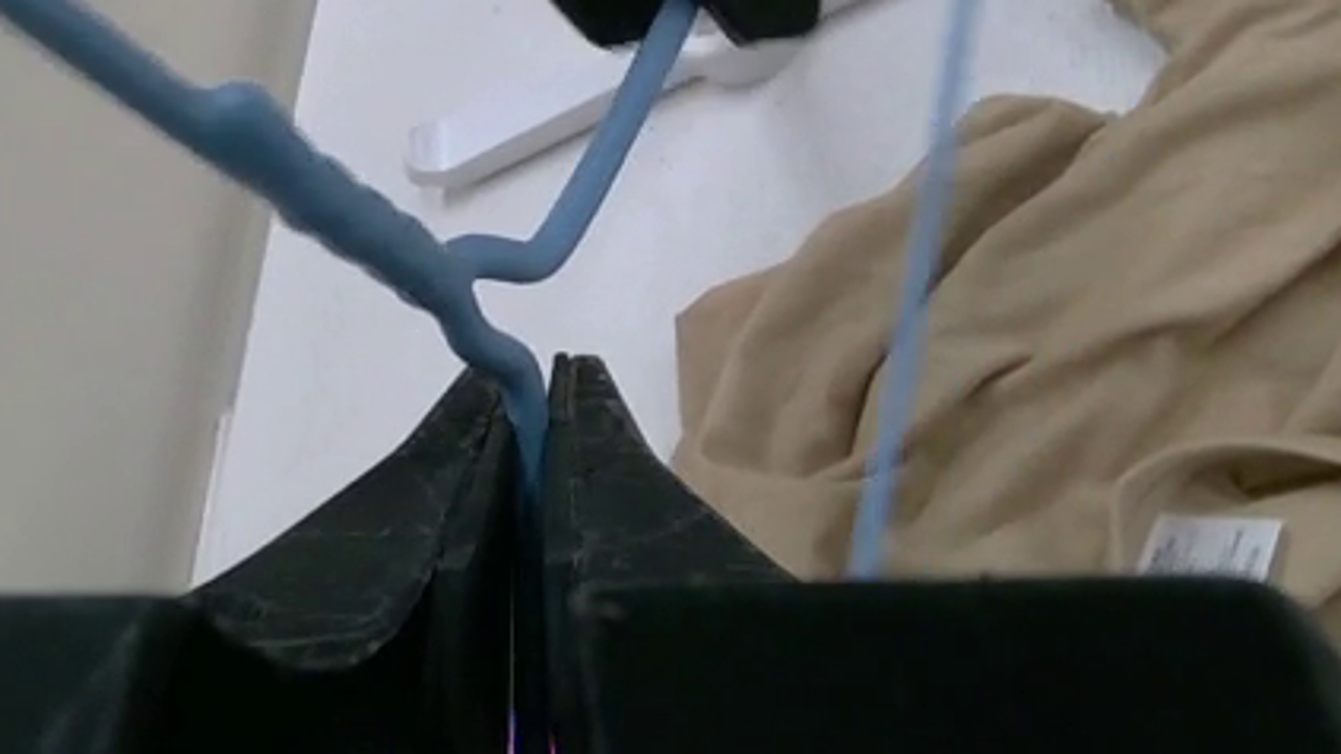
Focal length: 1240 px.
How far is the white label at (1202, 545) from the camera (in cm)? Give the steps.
Actual span: about 3.1 cm
Edges: (1149, 544), (1276, 548)
Span in the image = sqrt((1276 - 1149)^2 + (548 - 544)^2) = 127 px
Distance from the camera = focal length * actual span / span in the image = 1240 * 3.1 / 127 = 30.3 cm
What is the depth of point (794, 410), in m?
0.378
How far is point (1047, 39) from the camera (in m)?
0.426
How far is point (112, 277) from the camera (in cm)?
67.8
